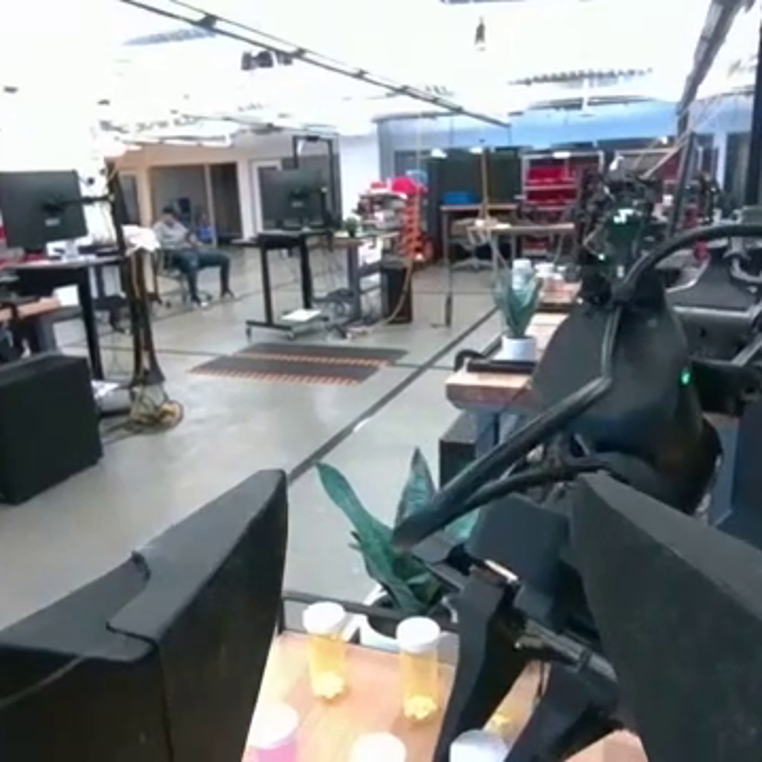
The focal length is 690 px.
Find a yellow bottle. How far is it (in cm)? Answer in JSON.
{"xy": [322, 617], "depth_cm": 45.5}
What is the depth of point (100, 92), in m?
5.407
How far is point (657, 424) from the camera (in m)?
0.290
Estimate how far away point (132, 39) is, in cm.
527.0
